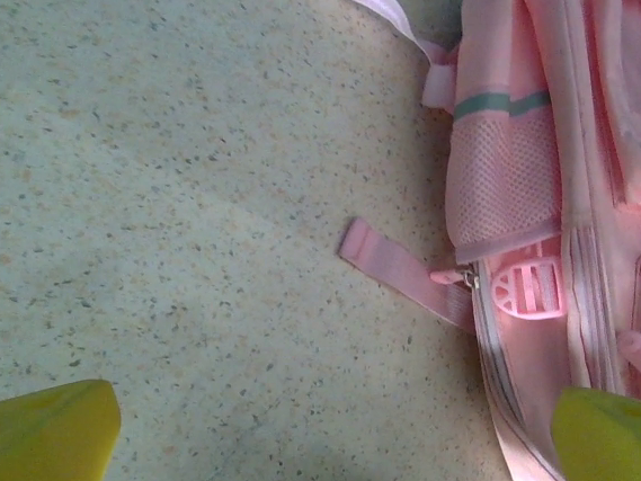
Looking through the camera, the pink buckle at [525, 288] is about two hundred thirty-nine millimetres away.
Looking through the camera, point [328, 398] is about two hundred forty-eight millimetres away.
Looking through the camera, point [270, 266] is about two hundred thirty-eight millimetres away.
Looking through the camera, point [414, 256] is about two hundred eighty-four millimetres away.
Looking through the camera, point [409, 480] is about two hundred seventy millimetres away.
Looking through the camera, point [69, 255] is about one hundred ninety-four millimetres away.
